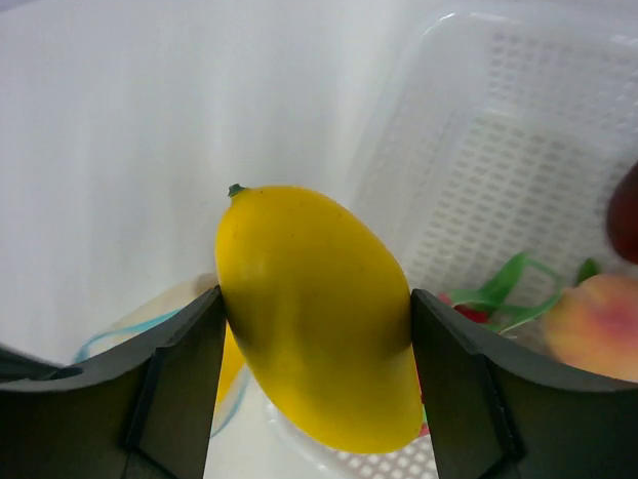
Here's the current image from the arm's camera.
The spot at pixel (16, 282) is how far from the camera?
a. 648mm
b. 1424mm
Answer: a
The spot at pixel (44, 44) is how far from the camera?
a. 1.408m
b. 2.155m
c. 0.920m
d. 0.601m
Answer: d
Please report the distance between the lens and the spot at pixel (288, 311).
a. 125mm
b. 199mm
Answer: a
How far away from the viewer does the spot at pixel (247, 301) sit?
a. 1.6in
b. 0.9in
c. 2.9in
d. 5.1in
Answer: d
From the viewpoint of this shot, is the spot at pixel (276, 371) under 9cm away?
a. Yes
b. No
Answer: b
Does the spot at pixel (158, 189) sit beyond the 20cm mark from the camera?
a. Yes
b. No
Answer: a
